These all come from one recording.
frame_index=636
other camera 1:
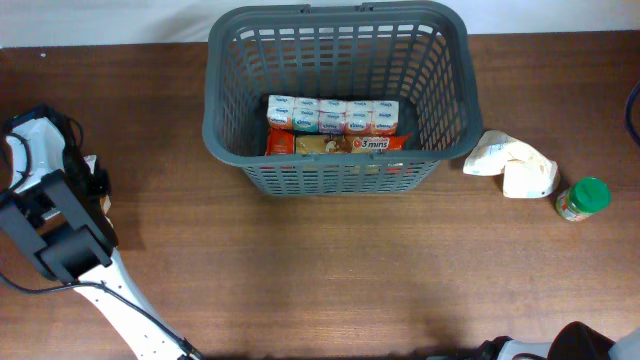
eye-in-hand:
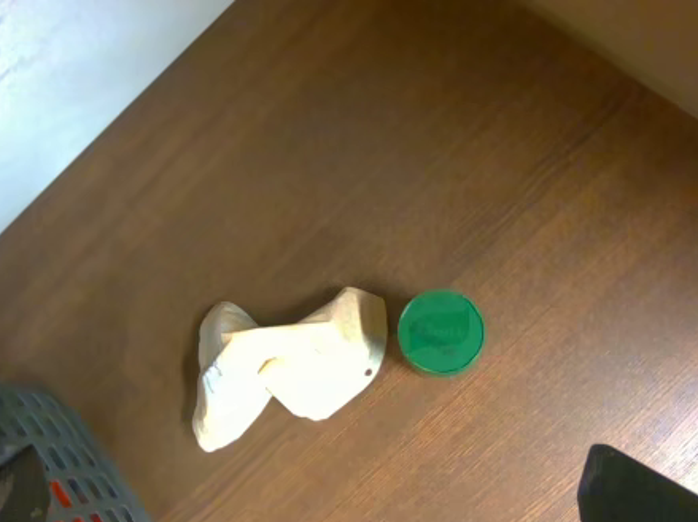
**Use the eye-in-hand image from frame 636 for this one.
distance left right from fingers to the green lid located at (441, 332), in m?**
0.093 m right.

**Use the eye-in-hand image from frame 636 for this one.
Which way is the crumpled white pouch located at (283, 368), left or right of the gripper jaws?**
Left.

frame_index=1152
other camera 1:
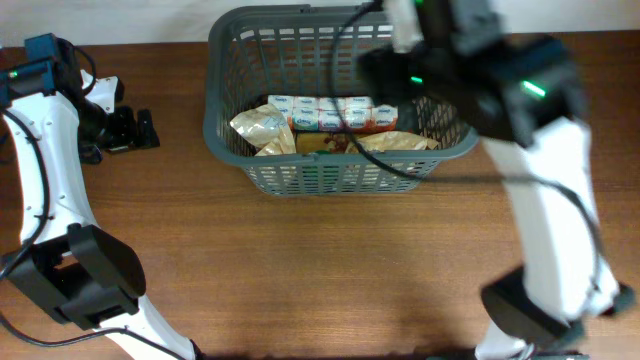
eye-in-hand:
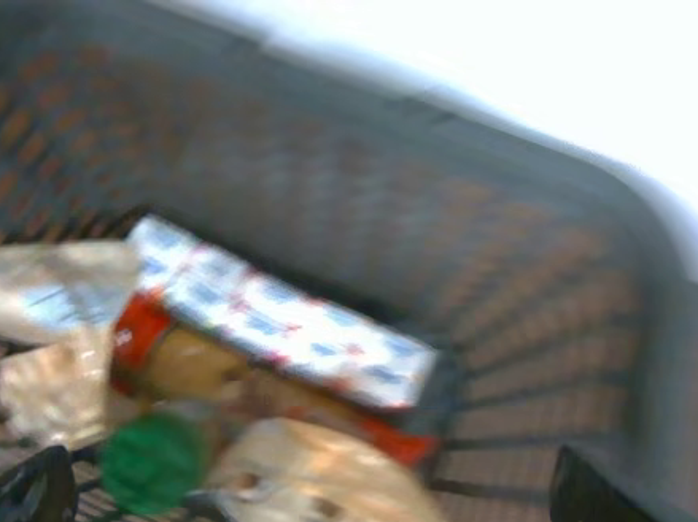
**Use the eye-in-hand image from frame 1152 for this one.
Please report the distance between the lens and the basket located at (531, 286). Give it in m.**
~0.347 m.

